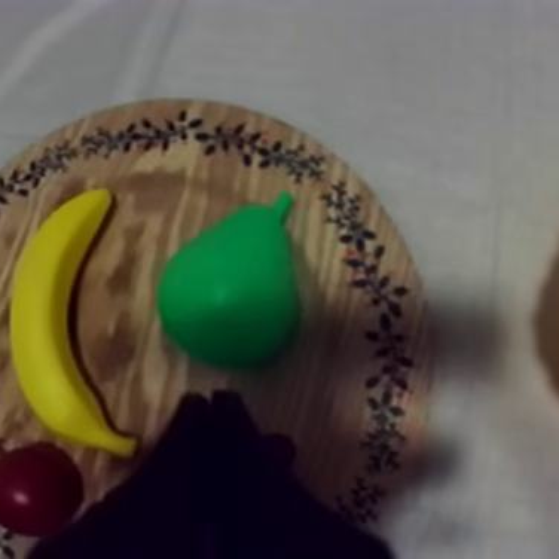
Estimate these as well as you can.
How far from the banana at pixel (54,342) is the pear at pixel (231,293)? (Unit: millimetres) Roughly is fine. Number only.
100
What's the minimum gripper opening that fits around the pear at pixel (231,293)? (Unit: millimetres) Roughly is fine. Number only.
66
